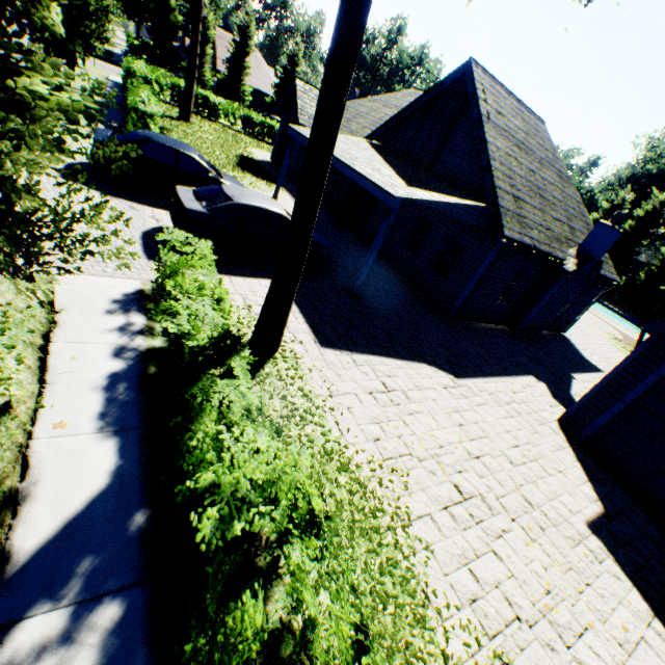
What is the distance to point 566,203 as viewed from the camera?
1458cm

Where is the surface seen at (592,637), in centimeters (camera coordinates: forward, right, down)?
(464, 364, 426)

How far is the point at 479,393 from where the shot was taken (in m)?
9.00

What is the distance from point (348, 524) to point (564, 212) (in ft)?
51.6

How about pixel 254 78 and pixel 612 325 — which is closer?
pixel 612 325

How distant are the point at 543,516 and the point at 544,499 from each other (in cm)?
51

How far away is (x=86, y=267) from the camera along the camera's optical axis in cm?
657

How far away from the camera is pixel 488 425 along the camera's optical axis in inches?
312

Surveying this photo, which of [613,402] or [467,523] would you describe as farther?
[613,402]

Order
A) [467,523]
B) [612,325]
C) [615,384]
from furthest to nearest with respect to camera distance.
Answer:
1. [612,325]
2. [615,384]
3. [467,523]

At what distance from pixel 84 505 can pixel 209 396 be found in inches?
63.8

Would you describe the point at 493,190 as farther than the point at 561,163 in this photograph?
No

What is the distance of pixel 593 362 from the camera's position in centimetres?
1614

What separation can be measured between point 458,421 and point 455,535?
2872mm

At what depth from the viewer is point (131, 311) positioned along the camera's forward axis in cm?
602

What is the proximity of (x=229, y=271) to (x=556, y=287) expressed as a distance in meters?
12.6

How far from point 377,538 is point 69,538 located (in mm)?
3488

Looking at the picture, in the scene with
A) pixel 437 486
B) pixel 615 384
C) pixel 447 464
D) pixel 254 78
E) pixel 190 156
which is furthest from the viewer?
pixel 254 78

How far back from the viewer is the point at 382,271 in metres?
14.2

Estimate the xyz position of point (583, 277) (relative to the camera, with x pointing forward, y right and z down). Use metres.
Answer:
(13.93, 10.51, -2.29)

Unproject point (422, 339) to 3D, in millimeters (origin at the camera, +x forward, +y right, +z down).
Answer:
(10312, 2788, 209)

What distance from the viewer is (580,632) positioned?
15.2 feet

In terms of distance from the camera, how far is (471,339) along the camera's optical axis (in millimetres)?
11992
